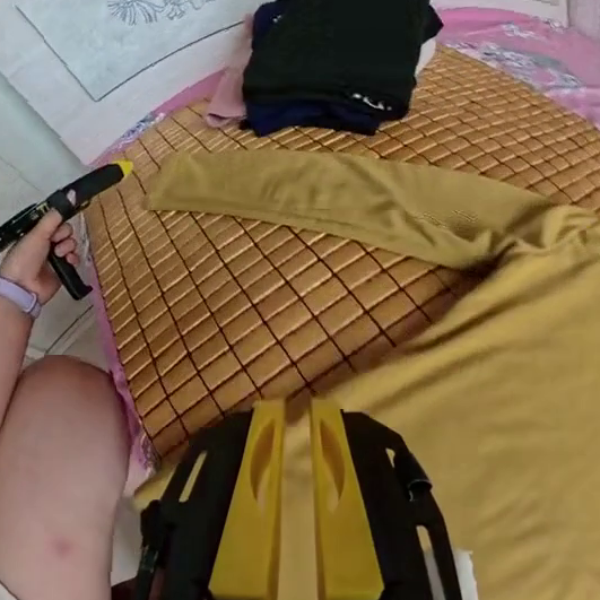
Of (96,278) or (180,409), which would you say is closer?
(180,409)

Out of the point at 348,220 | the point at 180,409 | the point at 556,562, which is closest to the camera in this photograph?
the point at 556,562

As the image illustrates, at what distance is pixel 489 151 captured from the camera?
13.11 inches

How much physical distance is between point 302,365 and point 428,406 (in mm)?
101

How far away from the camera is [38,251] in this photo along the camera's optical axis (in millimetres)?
289

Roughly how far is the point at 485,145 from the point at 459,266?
203 mm

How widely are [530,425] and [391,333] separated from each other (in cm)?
12.8

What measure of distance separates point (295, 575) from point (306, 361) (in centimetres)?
16.2

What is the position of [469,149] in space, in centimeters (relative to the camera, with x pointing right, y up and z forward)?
(19.4, 19.1, 33.9)

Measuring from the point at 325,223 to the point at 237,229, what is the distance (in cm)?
9.2

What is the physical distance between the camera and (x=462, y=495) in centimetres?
16.9

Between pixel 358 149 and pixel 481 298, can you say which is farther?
pixel 358 149

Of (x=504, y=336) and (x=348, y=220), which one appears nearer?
(x=504, y=336)

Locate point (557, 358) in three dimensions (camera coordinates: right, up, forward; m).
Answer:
(0.206, -0.031, 0.203)

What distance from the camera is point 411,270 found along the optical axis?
0.27 meters

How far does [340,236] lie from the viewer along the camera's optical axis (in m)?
0.30

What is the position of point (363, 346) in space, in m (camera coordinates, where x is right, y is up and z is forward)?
(0.049, -0.035, 0.242)

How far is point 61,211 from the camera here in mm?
297

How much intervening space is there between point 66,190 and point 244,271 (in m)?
0.23

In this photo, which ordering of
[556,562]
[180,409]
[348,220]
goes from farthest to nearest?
[348,220], [180,409], [556,562]

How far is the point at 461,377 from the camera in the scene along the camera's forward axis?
0.21 m

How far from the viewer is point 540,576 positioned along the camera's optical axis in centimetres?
12.2

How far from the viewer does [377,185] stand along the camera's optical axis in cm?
32.5
